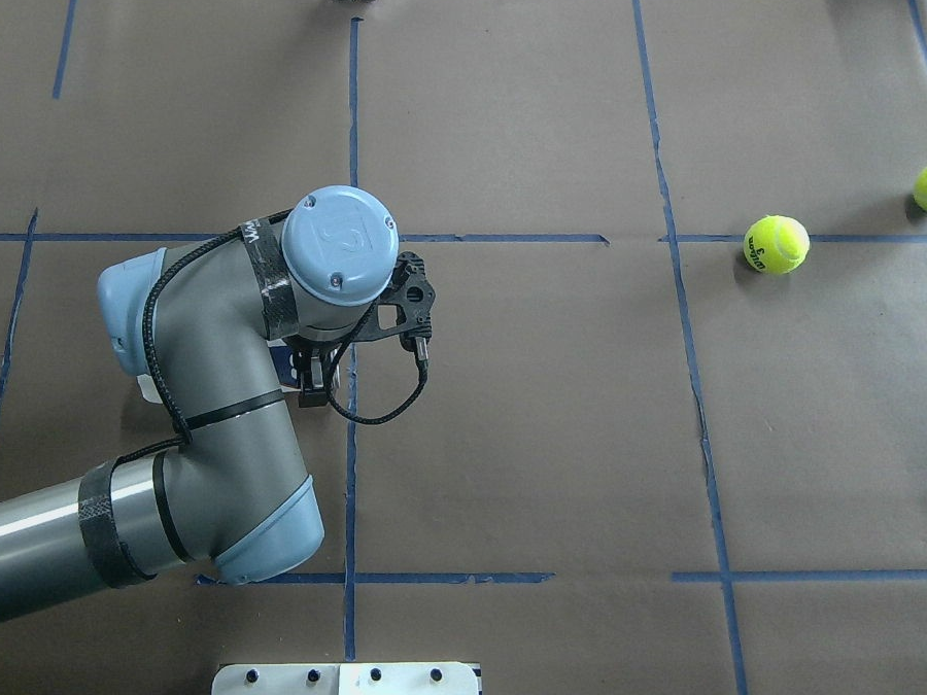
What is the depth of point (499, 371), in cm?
83.5
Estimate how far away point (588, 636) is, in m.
0.737
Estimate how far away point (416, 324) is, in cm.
62.0
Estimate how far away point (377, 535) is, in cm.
77.1
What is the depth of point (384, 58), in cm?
99.4
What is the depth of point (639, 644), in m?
0.737
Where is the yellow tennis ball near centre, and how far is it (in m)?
(773, 244), 0.836 m
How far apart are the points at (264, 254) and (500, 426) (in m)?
0.442
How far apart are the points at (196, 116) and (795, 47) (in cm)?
83.8
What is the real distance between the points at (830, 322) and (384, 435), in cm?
55.0
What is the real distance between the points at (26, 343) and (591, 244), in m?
0.690
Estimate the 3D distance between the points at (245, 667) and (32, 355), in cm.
42.3
